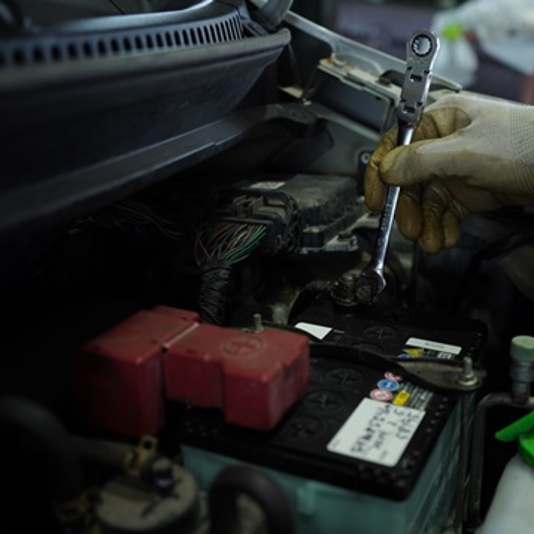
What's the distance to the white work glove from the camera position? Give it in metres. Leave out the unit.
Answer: 0.676
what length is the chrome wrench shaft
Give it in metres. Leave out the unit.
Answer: 0.187
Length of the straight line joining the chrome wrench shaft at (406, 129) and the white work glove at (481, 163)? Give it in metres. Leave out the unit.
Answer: 0.060
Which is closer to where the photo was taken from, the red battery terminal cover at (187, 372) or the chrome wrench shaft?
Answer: red battery terminal cover
